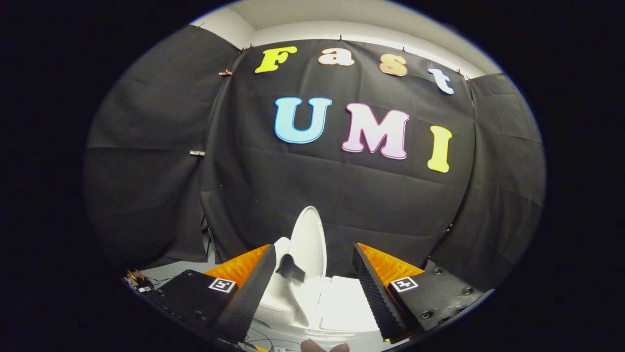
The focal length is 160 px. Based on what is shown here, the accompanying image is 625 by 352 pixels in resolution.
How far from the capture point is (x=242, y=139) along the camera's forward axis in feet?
2.934

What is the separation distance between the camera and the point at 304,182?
2.856 ft

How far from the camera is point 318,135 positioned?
0.829 metres

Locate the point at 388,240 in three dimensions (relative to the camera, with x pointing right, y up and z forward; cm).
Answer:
(42.9, -39.8, 83.2)

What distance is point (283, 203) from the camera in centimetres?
90.6

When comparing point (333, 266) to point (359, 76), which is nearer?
point (359, 76)

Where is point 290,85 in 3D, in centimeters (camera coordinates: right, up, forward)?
(-16.7, 69.0, 81.4)

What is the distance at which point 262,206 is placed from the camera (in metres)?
0.933

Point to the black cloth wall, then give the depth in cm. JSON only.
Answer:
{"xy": [341, 195], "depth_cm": 84.6}

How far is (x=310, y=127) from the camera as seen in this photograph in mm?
829

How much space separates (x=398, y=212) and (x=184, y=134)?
139.6 cm

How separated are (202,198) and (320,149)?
0.876 m

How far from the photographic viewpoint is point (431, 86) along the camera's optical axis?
2.183 ft

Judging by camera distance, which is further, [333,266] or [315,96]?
[333,266]

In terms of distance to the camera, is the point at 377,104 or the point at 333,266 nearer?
the point at 377,104

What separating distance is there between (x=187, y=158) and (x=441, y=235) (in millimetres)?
1761

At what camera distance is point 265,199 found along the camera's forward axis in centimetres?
92.2

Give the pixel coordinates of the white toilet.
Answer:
[337,306]

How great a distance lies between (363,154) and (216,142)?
941 millimetres
